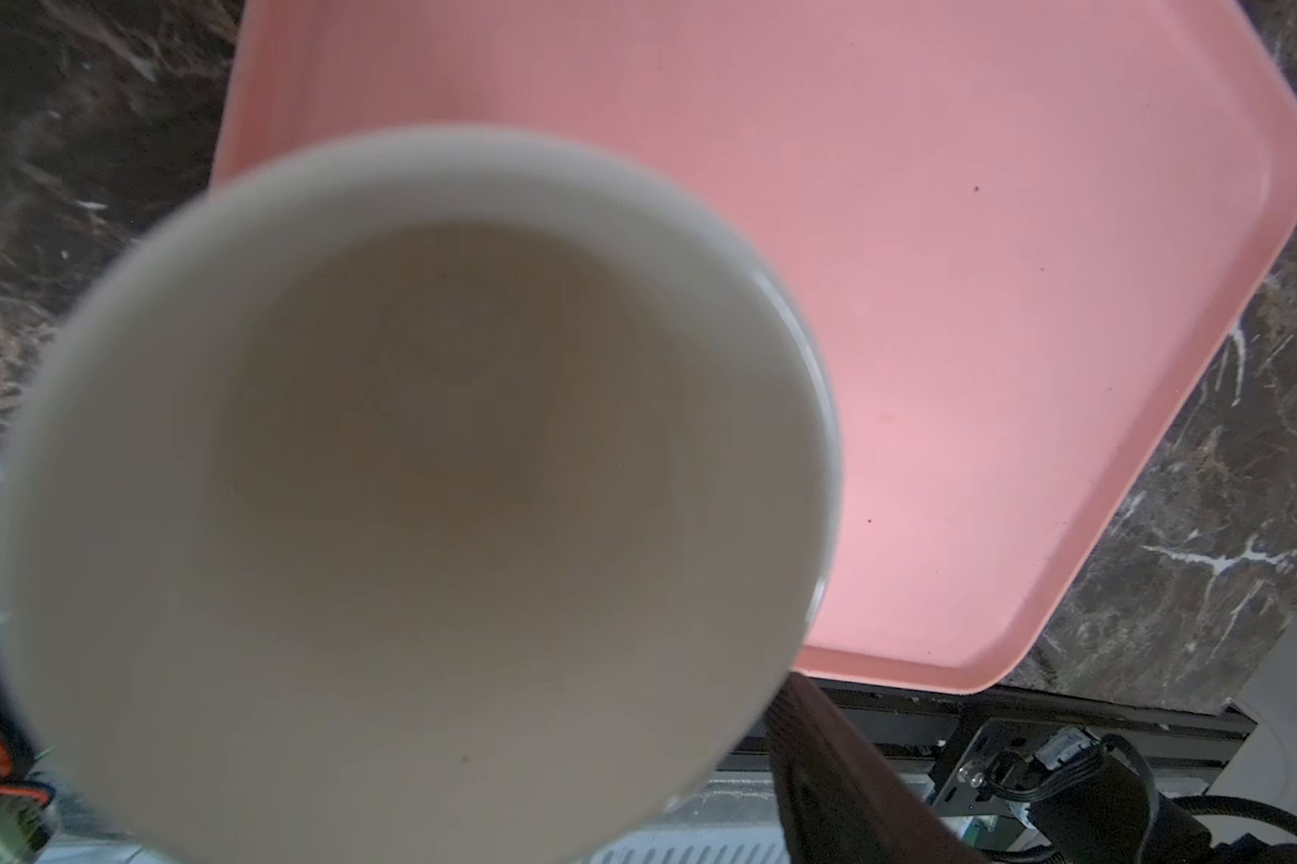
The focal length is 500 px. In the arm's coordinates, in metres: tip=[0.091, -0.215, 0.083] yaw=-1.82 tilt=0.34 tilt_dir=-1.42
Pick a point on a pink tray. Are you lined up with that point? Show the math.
Pink tray: pixel (1004, 162)
Where the gripper would land: (506, 506)
Offset right in the picture ≈ 0.182 m
Offset up in the picture ≈ 0.101 m
Picture right, in the arm's axes = (cos(yaw), sin(yaw)) = (cos(-1.82), sin(-1.82)) = (-0.247, -0.969)
Picture up, in the arm's axes = (-sin(yaw), cos(yaw)) = (0.969, -0.247)
Move = offset right × picture right + offset up × picture up = 0.182 × (-0.247, -0.969) + 0.101 × (0.969, -0.247) = (0.053, -0.201) m
Target = tip + move = (0.091, -0.215) + (0.053, -0.201) = (0.144, -0.416) m
Distance to move = √(0.053² + (-0.201)²) = 0.208 m
Lined up (within 0.02 m)? 0.208 ≥ 0.02, so no
